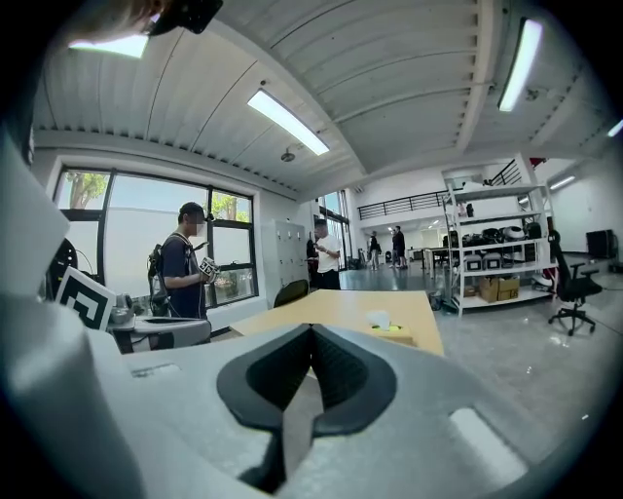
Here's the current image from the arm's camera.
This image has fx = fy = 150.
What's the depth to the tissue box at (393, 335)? 38.4 cm
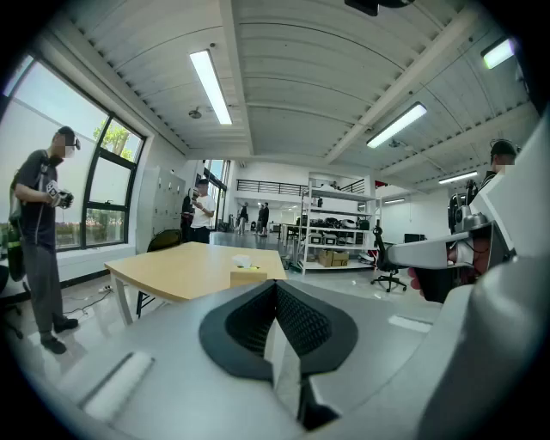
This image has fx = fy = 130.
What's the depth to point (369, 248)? 274.2 cm
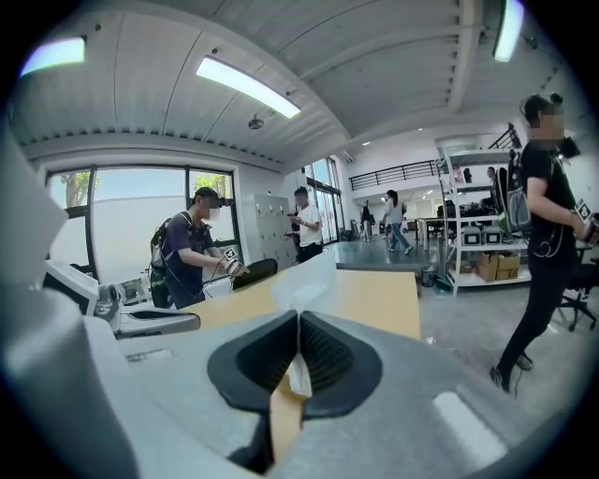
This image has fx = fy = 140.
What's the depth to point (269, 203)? 249.0 cm
